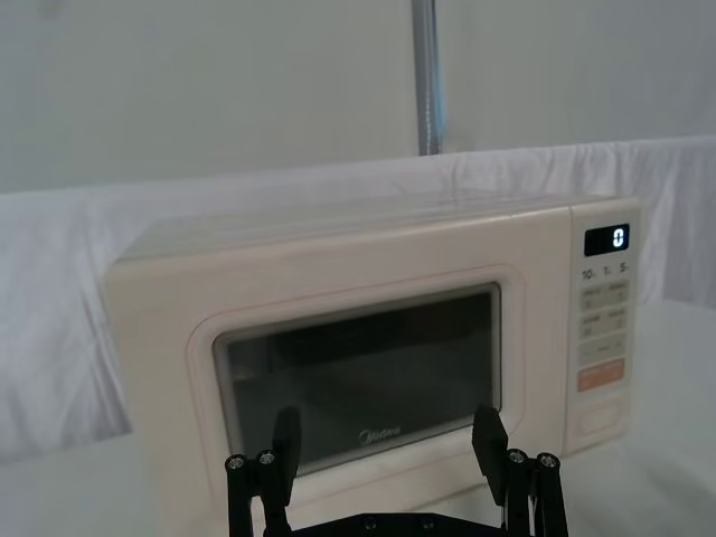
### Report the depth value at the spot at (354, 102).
88.7 centimetres

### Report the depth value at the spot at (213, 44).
78.9 centimetres

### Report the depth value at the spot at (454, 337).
36.0 centimetres

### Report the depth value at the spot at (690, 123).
117.4 centimetres

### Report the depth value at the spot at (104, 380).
59.0 centimetres

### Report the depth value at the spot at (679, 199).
91.4 centimetres

